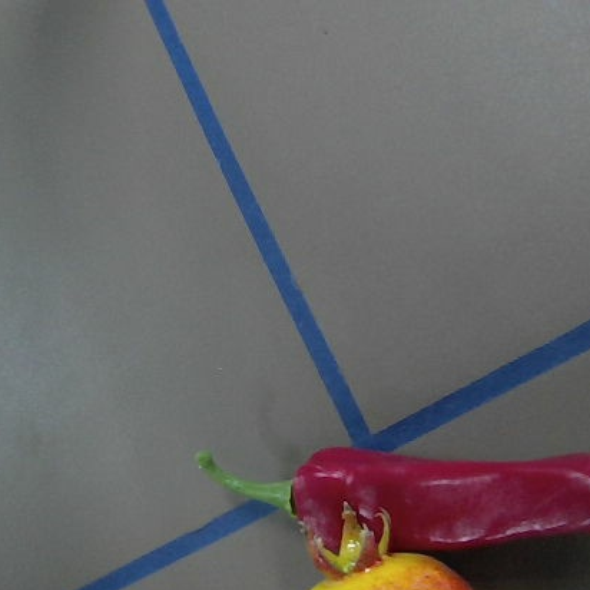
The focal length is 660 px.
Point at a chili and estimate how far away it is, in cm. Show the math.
Pixel: (446, 504)
Edges: (425, 551), (427, 460)
Span in pixels = sqrt((427 - 425)^2 + (551 - 460)^2) = 91 px
Real span ≈ 2.8 cm
Depth = focal length * real span / span in pixels = 660 * 2.8 / 91 = 20.3 cm
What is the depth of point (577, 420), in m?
0.224
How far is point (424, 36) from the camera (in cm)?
25.8
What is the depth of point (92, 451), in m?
0.298
